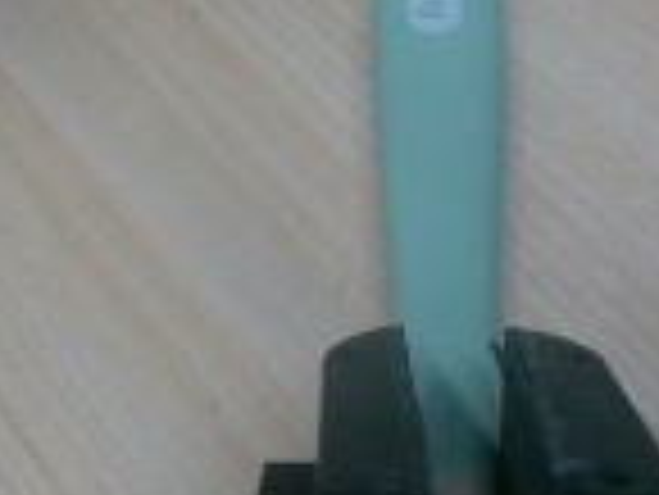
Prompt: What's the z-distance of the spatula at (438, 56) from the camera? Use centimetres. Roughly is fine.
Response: 12 cm.

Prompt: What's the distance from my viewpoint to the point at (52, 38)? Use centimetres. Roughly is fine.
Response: 15 cm.

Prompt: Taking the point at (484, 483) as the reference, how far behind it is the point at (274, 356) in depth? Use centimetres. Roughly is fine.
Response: 3 cm.

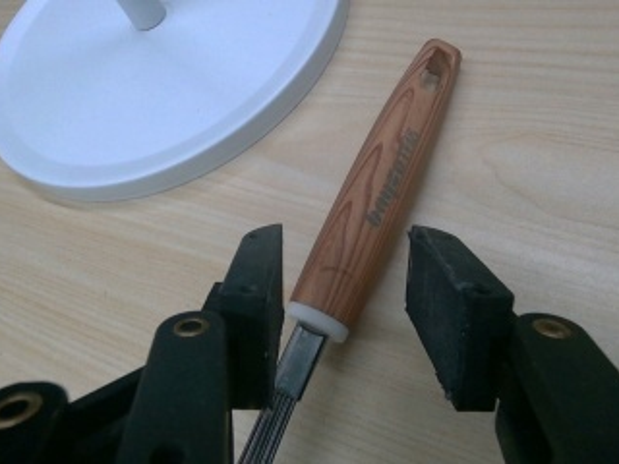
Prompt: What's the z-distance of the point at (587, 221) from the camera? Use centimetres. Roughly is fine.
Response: 13 cm.

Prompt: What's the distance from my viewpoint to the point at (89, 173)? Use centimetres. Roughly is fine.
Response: 19 cm.

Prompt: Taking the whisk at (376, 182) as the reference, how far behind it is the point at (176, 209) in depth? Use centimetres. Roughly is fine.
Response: 4 cm.

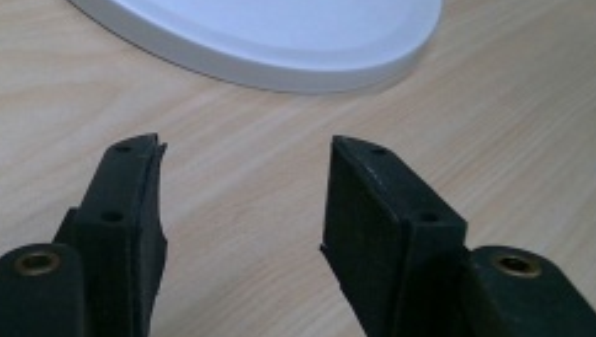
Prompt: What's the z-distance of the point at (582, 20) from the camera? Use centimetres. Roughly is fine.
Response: 35 cm.

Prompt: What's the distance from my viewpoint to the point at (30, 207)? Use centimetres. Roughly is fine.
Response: 14 cm.

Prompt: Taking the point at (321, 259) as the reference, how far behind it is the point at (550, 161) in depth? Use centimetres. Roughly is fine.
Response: 8 cm.

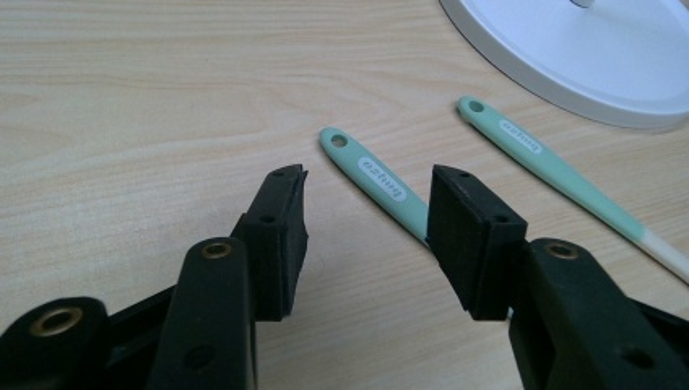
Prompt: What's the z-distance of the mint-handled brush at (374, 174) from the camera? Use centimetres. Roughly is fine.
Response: 15 cm.

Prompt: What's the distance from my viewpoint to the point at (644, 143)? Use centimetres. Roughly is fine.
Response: 21 cm.

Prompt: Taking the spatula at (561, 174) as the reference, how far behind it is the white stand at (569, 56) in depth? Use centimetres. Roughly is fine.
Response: 4 cm.

